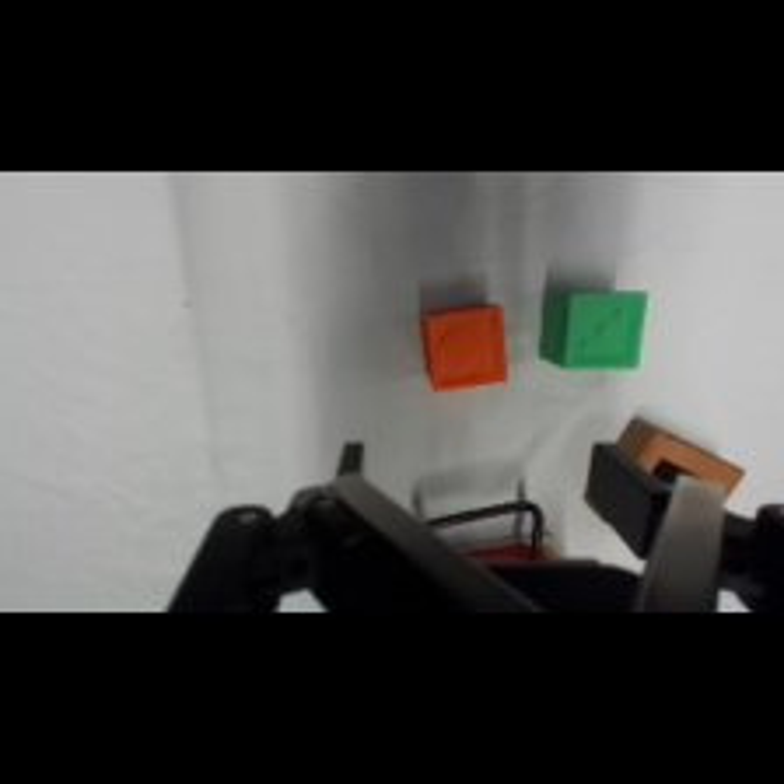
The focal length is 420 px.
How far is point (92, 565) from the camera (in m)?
0.390
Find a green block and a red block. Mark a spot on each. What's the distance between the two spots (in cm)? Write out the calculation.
Green block: at (596, 327), depth ≈ 30.1 cm
Red block: at (463, 344), depth ≈ 30.5 cm
Difference in the image plane ≈ 9.5 cm
Depth difference = 30.5 - 30.1 = 0.4 cm
Total distance = √(difference in the image plane² + depth difference²) = √(9.5² + 0.4²) = 9.5 cm
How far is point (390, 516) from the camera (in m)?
0.094
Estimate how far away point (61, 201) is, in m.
0.319
